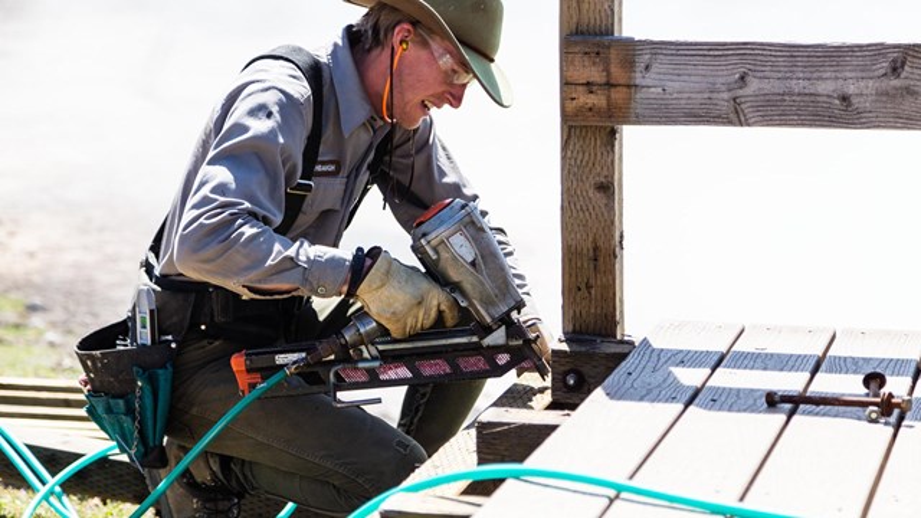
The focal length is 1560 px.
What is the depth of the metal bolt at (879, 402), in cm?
310.4
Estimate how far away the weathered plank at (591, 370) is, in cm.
407.0
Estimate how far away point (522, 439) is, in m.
3.541
